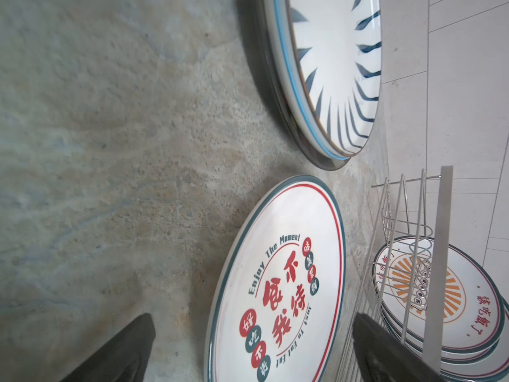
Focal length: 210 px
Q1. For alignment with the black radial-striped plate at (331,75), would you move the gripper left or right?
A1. right

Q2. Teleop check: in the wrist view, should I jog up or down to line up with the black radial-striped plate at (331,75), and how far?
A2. 9.8 cm up

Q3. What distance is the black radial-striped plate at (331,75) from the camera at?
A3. 19.1 cm

